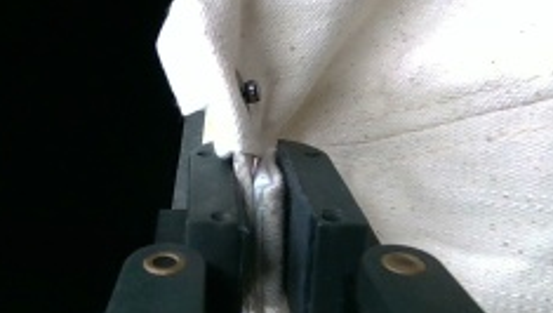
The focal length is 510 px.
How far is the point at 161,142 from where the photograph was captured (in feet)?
4.320

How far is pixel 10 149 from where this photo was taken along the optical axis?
1.047 m

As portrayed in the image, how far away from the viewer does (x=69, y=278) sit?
1.148 m

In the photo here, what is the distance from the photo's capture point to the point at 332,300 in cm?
8.1

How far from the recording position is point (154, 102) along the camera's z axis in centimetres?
130.0

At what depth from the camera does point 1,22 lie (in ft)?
3.342

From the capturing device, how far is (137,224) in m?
1.278

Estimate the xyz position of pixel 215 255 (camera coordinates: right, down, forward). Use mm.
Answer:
(-10, 15, 80)

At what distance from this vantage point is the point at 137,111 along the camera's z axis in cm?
126.6
